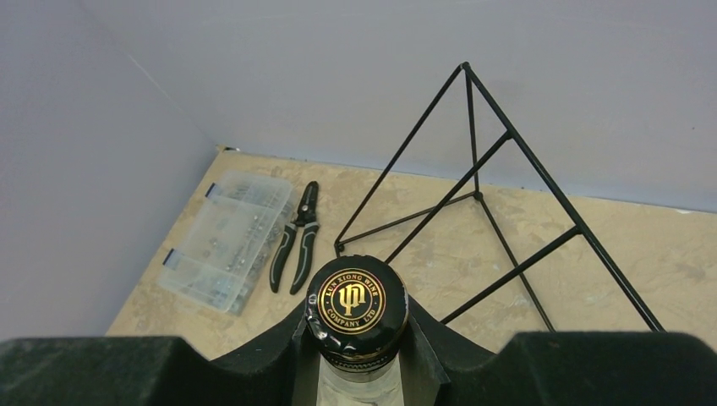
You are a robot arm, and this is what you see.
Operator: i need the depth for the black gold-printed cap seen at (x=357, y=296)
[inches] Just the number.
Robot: 3.8
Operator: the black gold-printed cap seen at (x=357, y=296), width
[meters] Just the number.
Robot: 0.027
